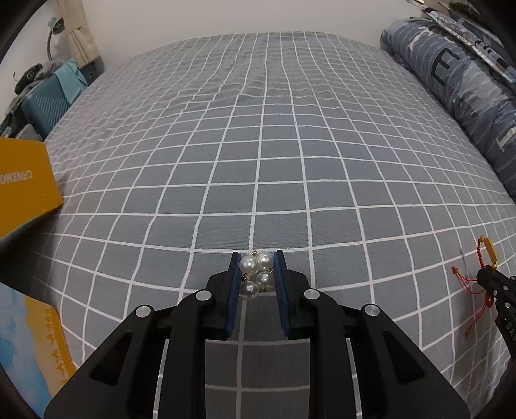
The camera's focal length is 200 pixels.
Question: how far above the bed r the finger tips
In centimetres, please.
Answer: 1.9 centimeters

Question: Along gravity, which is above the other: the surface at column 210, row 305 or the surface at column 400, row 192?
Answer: the surface at column 210, row 305

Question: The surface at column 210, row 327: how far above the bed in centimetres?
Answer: 7.3 centimeters

